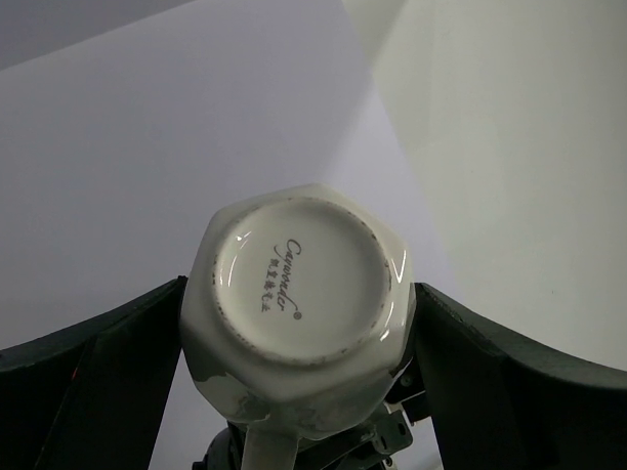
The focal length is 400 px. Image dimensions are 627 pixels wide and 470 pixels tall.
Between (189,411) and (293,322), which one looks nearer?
(293,322)

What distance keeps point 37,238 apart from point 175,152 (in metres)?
0.25

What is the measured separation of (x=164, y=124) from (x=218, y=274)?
63.1 cm

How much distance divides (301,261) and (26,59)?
0.71 m

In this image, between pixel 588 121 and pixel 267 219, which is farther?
pixel 588 121

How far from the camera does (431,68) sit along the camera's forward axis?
893mm

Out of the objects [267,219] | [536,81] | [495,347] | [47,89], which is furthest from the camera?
[536,81]

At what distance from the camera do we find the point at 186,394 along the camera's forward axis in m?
0.68

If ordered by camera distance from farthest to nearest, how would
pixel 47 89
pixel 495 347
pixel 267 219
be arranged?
pixel 47 89 → pixel 267 219 → pixel 495 347

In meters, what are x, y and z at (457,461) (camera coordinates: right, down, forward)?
(0.037, 0.058, 0.100)

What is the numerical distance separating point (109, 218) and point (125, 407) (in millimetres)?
610

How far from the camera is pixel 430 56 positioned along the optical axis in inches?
35.13

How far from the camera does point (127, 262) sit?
2.125 feet

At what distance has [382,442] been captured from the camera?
0.726 feet

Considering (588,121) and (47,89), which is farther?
(588,121)

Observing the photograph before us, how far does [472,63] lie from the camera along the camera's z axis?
92.1cm

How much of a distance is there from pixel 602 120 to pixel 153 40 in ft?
3.50

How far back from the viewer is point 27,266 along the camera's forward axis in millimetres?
609

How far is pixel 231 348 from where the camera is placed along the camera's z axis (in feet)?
0.32

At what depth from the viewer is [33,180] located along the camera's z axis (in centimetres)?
61.0

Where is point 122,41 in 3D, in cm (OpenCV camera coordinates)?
(-30.5, -30.9, 63.8)

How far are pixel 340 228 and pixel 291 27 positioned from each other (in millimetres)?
709

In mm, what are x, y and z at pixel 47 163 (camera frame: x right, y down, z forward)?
(-411, -111, 615)
